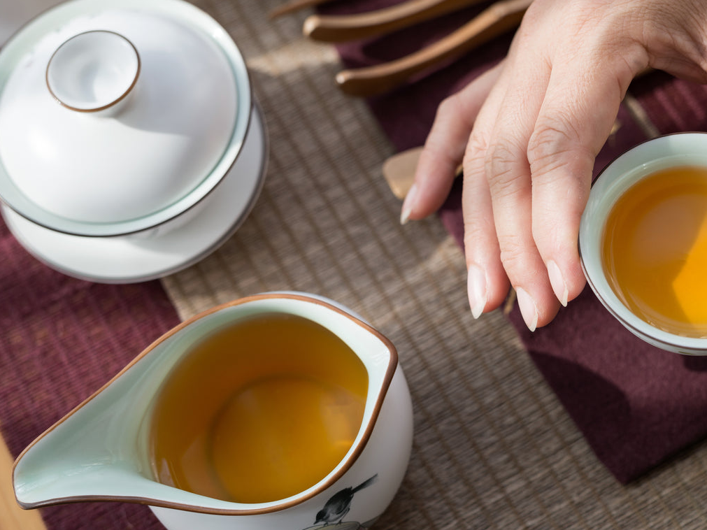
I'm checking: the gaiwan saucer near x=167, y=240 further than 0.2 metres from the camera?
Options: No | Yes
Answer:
Yes
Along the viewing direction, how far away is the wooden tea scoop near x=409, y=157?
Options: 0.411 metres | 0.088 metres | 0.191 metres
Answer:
0.411 metres
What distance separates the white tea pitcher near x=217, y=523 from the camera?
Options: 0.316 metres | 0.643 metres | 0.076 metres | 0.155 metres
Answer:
0.316 metres
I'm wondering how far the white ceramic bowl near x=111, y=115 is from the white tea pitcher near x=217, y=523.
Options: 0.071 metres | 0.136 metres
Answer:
0.136 metres
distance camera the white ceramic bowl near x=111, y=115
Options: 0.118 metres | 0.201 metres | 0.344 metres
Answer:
0.344 metres
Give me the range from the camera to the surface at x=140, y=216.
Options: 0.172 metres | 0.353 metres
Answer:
0.353 metres
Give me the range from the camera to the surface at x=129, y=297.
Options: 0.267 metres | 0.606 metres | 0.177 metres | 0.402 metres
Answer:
0.402 metres
